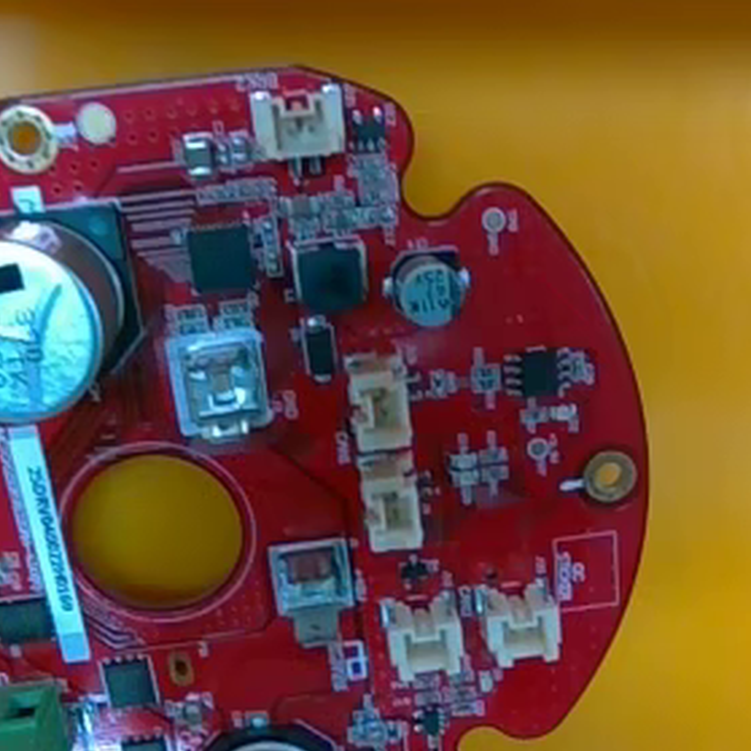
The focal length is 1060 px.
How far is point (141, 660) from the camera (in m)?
0.12
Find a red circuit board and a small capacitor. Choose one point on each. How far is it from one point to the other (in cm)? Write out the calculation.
Red circuit board: at (523, 502), depth: about 11.8 cm
Small capacitor: at (429, 292), depth: about 10.3 cm
Gap across the image: about 2.3 cm
Depth gap = 11.8 - 10.3 = 1.5 cm
Distance = sqrt(gap across the image^2 + depth gap^2) = sqrt(2.3^2 + 1.5^2) = 2.7 cm
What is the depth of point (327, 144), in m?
0.10
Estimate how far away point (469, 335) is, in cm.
11.1
